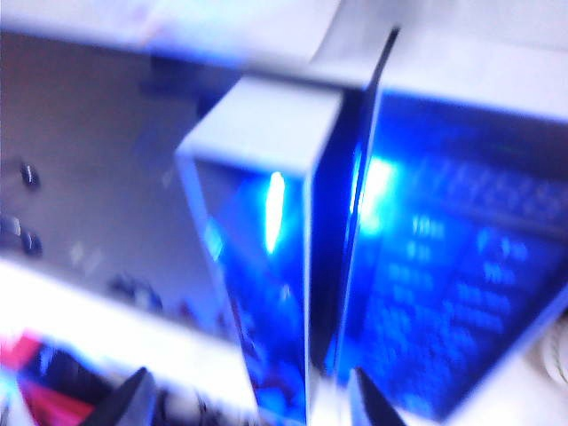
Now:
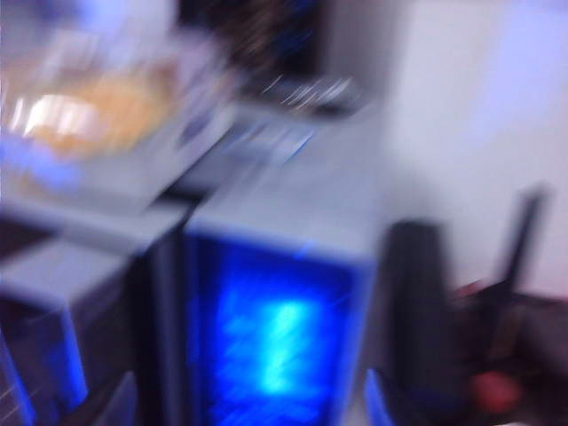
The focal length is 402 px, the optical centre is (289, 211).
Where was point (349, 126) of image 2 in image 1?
out of view
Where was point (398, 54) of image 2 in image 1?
out of view
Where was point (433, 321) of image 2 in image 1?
out of view
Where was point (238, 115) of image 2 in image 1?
out of view
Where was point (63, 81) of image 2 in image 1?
out of view
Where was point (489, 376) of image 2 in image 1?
out of view
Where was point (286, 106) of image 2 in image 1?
out of view
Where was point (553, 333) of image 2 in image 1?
out of view
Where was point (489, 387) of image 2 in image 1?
out of view
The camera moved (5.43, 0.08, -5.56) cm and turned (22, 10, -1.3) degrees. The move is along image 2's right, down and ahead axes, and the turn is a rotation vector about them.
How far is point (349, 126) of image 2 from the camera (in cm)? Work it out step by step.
Same point in image 1: out of view, so can't triangulate
Depth by eye ≈ 35.6 cm
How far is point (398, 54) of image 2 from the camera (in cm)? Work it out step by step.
Same point in image 1: out of view, so can't triangulate
Depth by eye ≈ 50.7 cm
